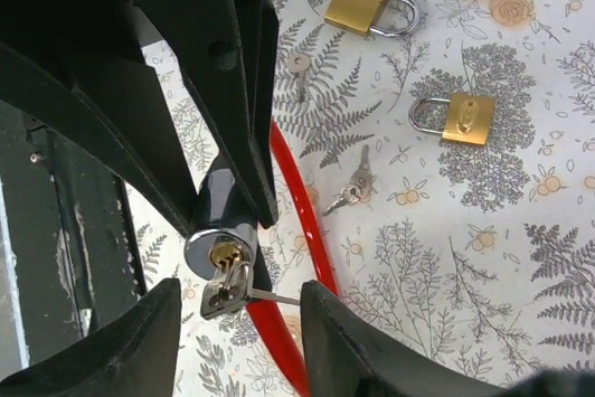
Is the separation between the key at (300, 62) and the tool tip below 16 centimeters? No.
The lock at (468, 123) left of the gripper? No.
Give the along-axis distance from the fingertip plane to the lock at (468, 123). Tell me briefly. 20.6 centimeters.
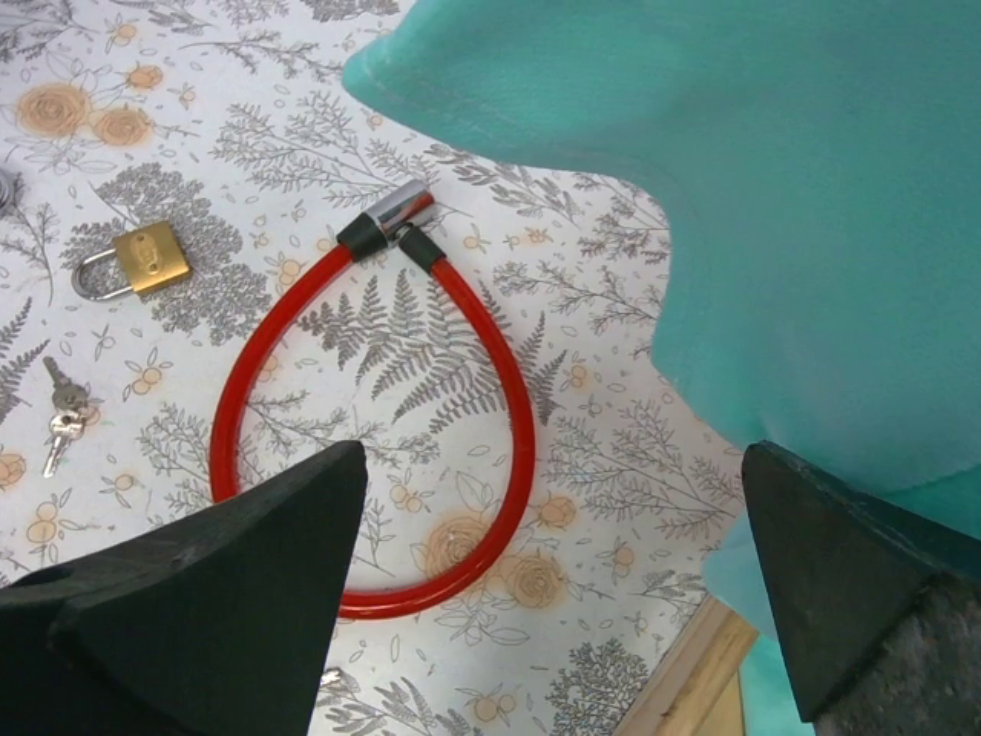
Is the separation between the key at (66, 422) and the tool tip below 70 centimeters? Yes.
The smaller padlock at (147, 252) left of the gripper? Yes.
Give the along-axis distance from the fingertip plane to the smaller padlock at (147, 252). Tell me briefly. 20.8 centimeters.
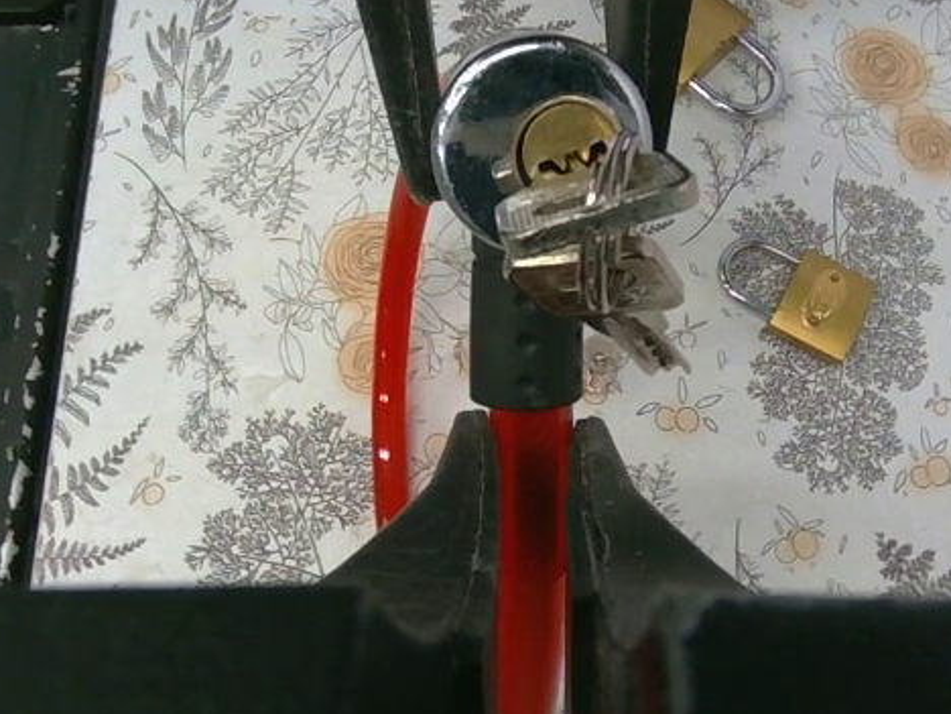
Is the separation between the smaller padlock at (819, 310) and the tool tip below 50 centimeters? Yes.
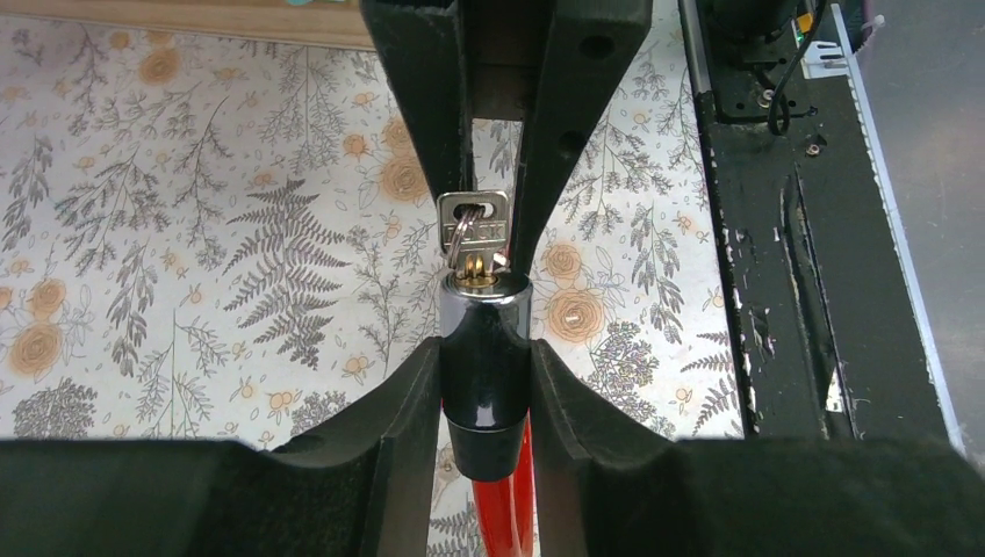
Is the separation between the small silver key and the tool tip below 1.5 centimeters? No.
